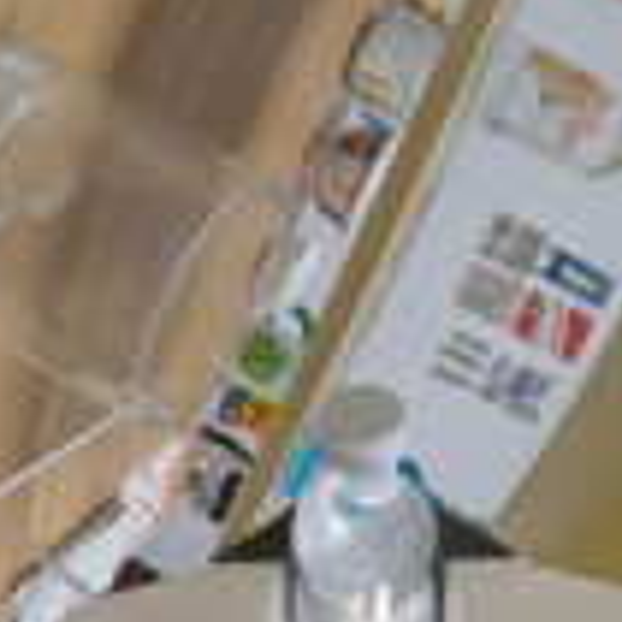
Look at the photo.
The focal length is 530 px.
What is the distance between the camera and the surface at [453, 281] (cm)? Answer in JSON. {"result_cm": 194.6}
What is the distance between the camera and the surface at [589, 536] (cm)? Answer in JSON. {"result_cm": 22.8}
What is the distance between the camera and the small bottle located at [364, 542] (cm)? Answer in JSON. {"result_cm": 10.5}
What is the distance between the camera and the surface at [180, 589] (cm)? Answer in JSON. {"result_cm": 8.9}
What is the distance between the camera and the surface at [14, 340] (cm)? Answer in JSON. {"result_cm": 9.9}
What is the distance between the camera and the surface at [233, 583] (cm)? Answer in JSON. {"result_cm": 9.4}
